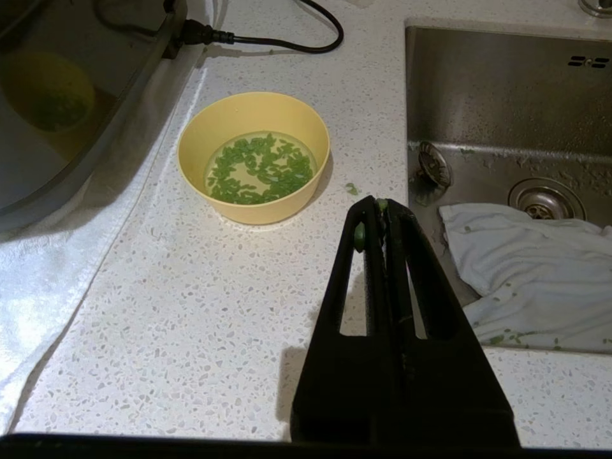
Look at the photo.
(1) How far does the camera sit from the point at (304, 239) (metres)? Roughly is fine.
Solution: 0.33 m
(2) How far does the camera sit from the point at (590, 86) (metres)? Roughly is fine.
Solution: 0.47 m
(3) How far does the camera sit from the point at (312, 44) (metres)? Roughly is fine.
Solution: 0.43 m
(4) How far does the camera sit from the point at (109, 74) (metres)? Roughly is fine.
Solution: 0.33 m
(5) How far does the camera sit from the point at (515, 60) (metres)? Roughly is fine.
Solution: 0.46 m
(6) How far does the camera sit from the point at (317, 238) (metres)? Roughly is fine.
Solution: 0.33 m
